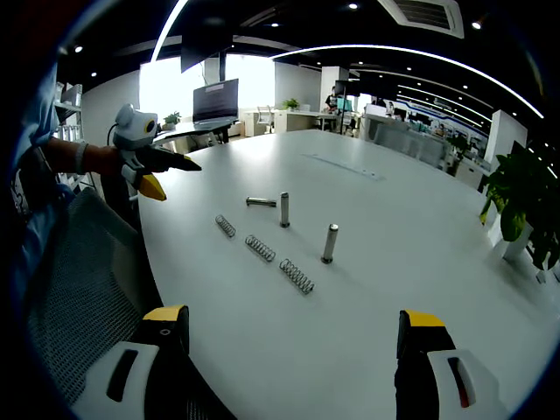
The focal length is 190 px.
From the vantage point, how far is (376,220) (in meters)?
0.331

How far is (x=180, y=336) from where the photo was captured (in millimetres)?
67

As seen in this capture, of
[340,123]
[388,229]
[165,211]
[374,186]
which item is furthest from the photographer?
[340,123]

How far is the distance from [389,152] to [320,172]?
2.016 ft

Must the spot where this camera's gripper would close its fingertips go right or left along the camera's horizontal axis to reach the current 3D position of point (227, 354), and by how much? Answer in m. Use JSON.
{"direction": "left", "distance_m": 0.063}

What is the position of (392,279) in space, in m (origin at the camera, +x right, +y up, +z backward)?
(0.143, -0.079, -0.218)

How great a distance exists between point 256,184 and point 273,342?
360mm

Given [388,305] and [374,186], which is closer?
[388,305]

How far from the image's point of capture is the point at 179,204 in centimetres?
36.5

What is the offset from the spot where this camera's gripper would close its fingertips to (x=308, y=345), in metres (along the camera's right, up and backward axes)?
(0.016, -0.060, -0.029)

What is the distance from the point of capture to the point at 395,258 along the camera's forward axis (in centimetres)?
24.9

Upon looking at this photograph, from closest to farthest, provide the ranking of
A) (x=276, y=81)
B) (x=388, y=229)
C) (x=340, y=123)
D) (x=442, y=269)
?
(x=442, y=269), (x=388, y=229), (x=340, y=123), (x=276, y=81)

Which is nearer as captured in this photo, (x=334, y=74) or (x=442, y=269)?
(x=442, y=269)

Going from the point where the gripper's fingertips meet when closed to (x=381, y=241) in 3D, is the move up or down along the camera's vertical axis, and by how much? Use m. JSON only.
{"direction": "up", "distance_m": 0.030}

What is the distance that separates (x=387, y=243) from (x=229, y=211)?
291 mm

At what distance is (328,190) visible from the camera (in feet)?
1.395

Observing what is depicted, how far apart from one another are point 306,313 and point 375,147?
1.017m

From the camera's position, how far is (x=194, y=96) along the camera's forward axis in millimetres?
869

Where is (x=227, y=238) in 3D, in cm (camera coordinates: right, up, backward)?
(-9.5, -2.6, -28.2)

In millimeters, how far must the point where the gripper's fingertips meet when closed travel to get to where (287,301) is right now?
77

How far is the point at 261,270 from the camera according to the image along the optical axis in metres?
0.233

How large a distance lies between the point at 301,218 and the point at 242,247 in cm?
11.8

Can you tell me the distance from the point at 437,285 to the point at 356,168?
0.457 m

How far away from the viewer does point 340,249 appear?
0.875ft

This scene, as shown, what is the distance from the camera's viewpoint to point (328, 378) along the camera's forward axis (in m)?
0.124

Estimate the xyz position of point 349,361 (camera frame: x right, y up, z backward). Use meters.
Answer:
(0.060, -0.137, -0.136)
